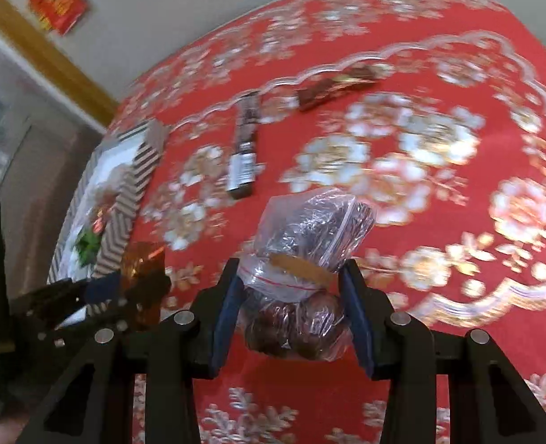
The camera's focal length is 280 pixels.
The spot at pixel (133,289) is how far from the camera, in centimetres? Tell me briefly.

The depth of the spot at pixel (133,289) is 16.8 cm.

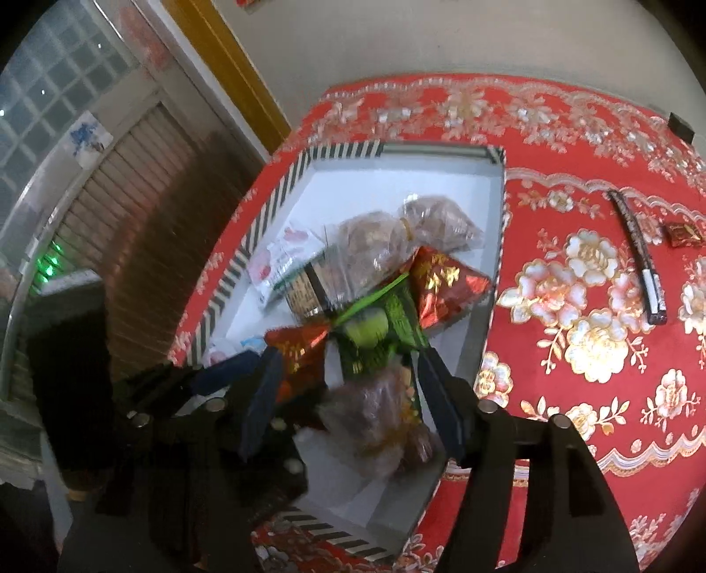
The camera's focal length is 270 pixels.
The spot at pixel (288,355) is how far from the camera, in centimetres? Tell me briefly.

The depth of the spot at pixel (288,355) is 17.5 cm.

